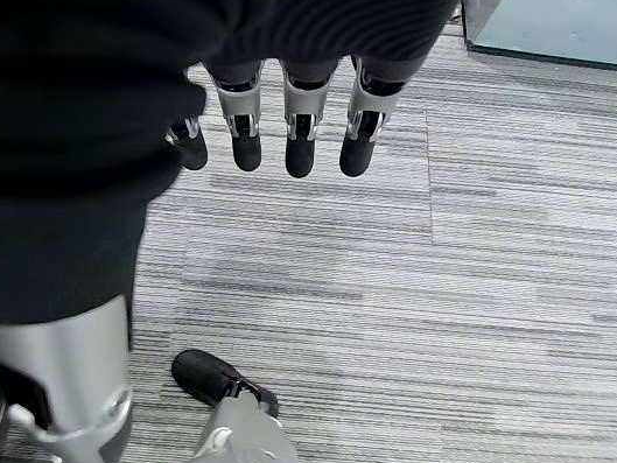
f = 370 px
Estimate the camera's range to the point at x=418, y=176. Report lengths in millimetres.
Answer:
741 millimetres
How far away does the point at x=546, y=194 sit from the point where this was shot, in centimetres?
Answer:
75.9 centimetres
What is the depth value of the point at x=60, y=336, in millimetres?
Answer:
61 millimetres
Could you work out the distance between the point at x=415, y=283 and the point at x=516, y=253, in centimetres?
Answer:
19.6 centimetres
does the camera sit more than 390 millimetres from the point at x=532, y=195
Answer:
Yep
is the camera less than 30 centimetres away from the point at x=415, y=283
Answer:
Nope
